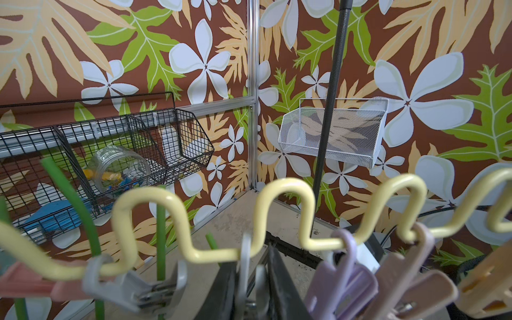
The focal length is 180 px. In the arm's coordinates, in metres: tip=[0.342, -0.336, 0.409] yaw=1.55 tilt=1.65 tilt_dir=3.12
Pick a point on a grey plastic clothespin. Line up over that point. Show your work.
Grey plastic clothespin: at (245, 257)
Going straight down, the gripper lands at: (254, 258)
Error right in the image ≈ -0.004 m
Error up in the image ≈ -0.009 m
Image right, in the arm's axes = (cos(yaw), sin(yaw)) = (cos(1.55), sin(1.55)) = (0.021, 1.000)
Image up, in the arm's axes = (-sin(yaw), cos(yaw)) = (-1.000, 0.021)
Move = error right * image right + error up * image up = -0.004 * (0.021, 1.000) + (-0.009) * (-1.000, 0.021) = (0.009, -0.004) m
Goal = tip + move = (0.342, -0.336) + (0.009, -0.004) = (0.351, -0.340) m
Length of the move = sqrt(0.009^2 + (-0.004)^2) = 0.010 m
Lined up before moving (within 0.02 m)? 0.010 < 0.02, so yes
